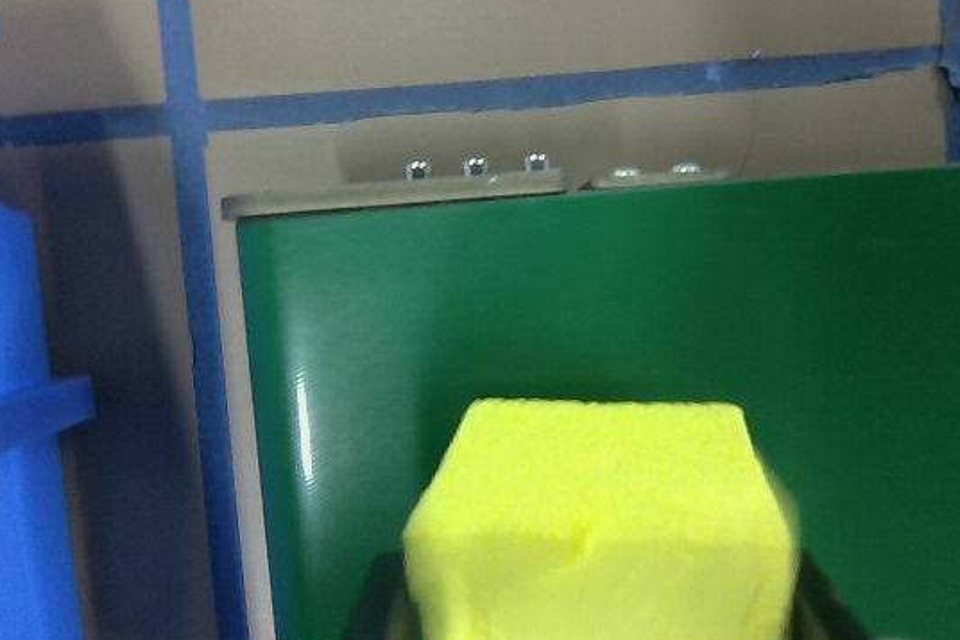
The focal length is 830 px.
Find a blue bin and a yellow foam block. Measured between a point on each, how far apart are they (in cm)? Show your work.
Blue bin: at (13, 637), depth ≈ 22.0 cm
Yellow foam block: at (602, 547), depth ≈ 13.5 cm
Offset across the image ≈ 15.7 cm
Depth offset = 22.0 - 13.5 = 8.5 cm
Distance = √(offset across the image² + depth offset²) = √(15.7² + 8.5²) = 17.9 cm
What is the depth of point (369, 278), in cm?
19.3
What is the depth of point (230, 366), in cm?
26.2
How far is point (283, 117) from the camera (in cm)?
25.8
